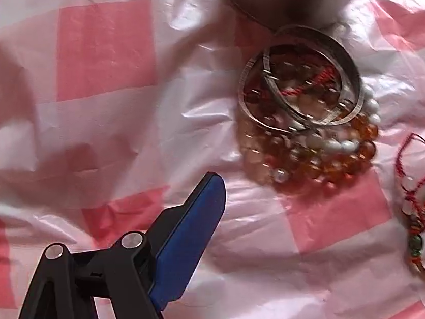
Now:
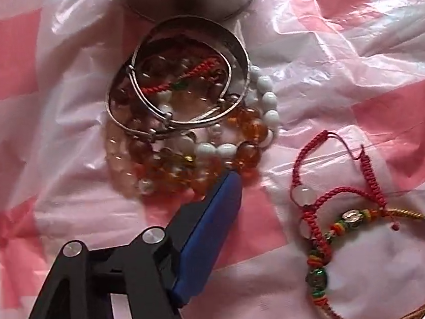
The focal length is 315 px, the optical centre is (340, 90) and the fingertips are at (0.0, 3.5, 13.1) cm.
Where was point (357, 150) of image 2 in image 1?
out of view
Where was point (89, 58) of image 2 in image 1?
[207, 55]
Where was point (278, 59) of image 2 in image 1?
[373, 71]
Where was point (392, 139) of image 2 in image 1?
out of view
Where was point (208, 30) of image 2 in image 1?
[321, 41]
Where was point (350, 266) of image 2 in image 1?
out of view
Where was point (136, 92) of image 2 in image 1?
[275, 95]
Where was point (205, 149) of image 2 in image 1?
[332, 145]
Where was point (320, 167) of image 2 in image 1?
[413, 160]
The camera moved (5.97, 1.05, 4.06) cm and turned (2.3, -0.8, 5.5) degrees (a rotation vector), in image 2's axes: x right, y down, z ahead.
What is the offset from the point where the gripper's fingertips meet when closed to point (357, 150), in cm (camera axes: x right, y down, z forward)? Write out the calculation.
Same point in image 1: out of view, so can't triangulate
Depth by eye: about 15.1 cm
Right of the camera = (x - centre x) * depth / focal length = (357 - 340) * 15.1 / 315 = 0.8 cm
Down from the camera = (y - centre y) * depth / focal length = (150 - 90) * 15.1 / 315 = 2.9 cm
From the fingertips = (right, down, depth) - fingertips = (0.8, 2.9, 15.1) - (0.0, 3.5, 13.1) = (0.8, -0.6, 2.0) cm
Between the fingers? no
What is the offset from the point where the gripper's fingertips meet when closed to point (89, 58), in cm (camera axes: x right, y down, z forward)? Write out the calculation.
Same point in image 1: (207, 55)
Lens distortion: too large to triangulate
Depth by eye: about 12.7 cm
Right of the camera: about -13.4 cm
Down from the camera: about -1.7 cm
From the fingertips = (right, down, depth) - fingertips = (-13.4, -1.7, 12.7) - (0.0, 3.5, 13.1) = (-13.4, -5.2, -0.4) cm
Between the fingers? no
